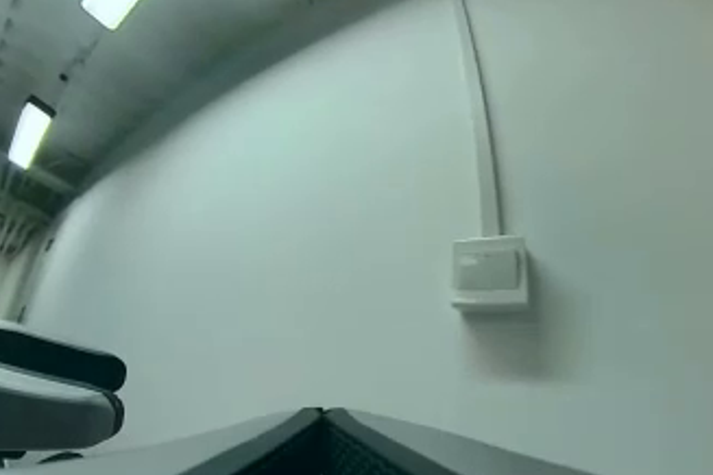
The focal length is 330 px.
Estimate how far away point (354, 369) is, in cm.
44.2
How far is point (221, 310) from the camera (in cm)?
65.9
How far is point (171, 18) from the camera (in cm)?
127.9
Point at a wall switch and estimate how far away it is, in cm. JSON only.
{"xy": [493, 264], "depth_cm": 34.8}
